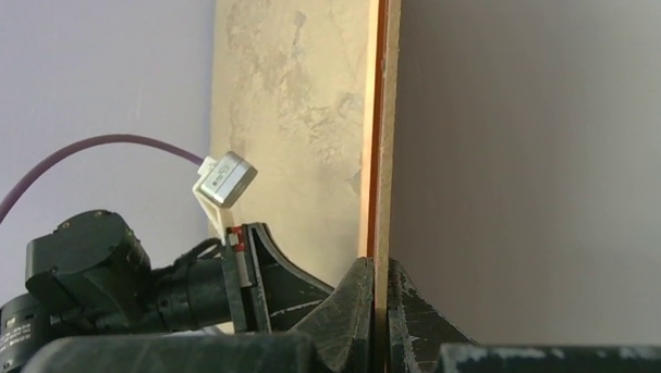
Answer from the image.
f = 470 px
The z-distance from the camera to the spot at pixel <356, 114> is 45.7 cm.
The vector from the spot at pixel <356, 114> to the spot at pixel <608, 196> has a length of 26.2 cm.
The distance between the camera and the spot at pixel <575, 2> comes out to 25.7 cm.
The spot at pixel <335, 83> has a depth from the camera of 49.2 cm.
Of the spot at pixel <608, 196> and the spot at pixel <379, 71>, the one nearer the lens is the spot at pixel <608, 196>.
